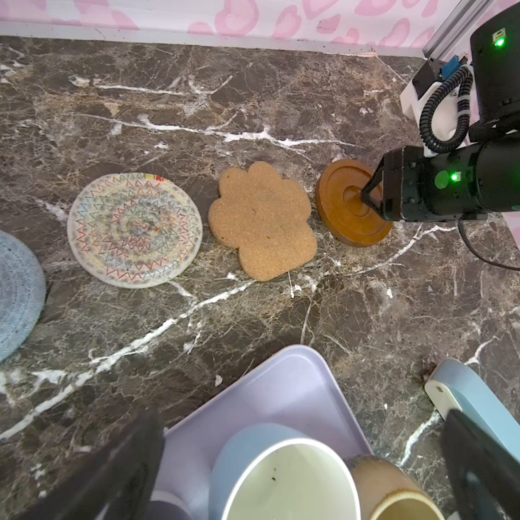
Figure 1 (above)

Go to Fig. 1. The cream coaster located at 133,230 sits 26.0 centimeters from the camera.
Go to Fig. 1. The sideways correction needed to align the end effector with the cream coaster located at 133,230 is 14.5 centimeters left.
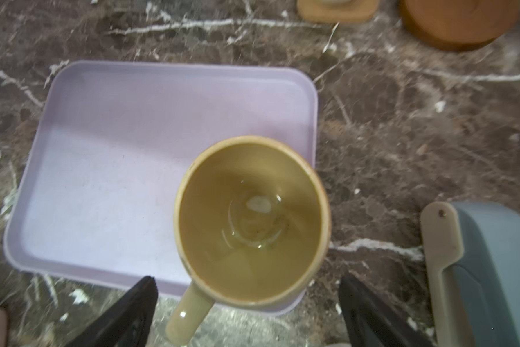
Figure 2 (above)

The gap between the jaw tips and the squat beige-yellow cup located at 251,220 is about 8.9 centimeters.
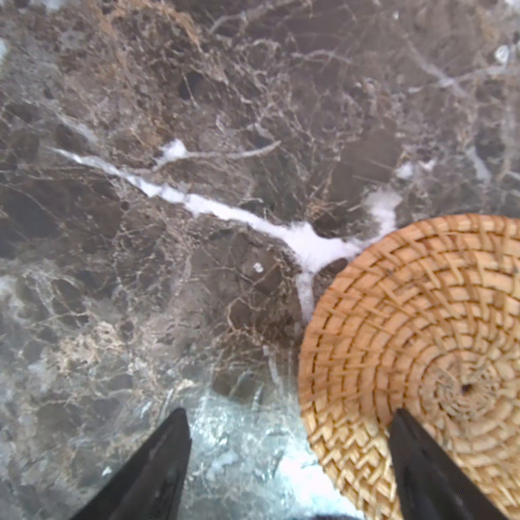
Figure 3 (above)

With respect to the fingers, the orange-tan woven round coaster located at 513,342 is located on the right.
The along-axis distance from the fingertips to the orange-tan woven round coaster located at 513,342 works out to 0.7 centimeters.
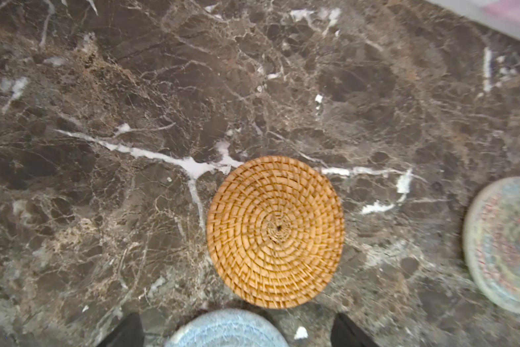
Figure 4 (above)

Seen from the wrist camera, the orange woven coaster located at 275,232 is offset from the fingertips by 3.2 centimeters right.
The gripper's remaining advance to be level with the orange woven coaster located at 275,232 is 7.7 centimeters.
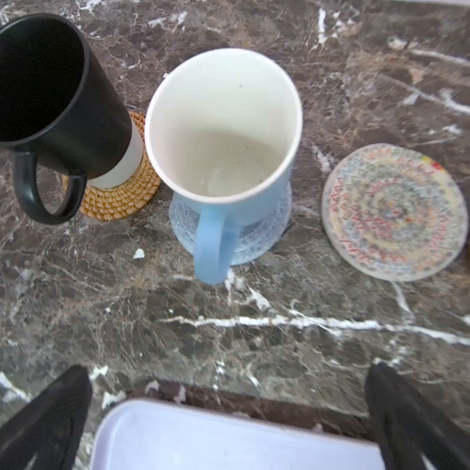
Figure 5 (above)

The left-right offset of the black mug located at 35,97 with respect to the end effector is 14.7 centimeters left.
